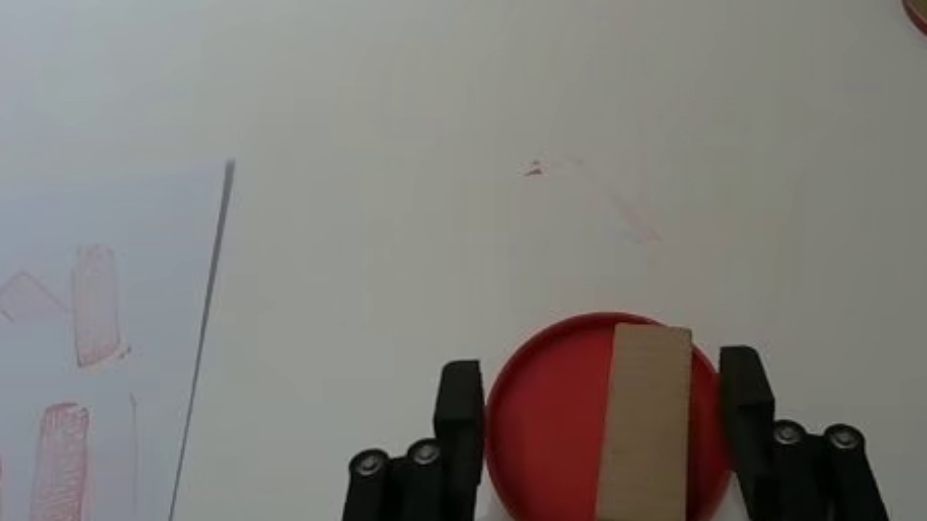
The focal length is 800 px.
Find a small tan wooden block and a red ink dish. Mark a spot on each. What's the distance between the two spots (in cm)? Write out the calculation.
Small tan wooden block: at (648, 412), depth ≈ 16.2 cm
Red ink dish: at (548, 396), depth ≈ 21.4 cm
Gap across the image ≈ 2.5 cm
Depth gap = 21.4 − 16.2 = 5.2 cm
Distance = √(gap across the image² + depth gap²) = √(2.5² + 5.2²) = 5.8 cm
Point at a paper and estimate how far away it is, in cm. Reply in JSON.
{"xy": [69, 294], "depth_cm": 24.3}
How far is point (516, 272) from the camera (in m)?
0.24
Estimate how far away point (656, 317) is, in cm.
23.2
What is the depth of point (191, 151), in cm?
27.5
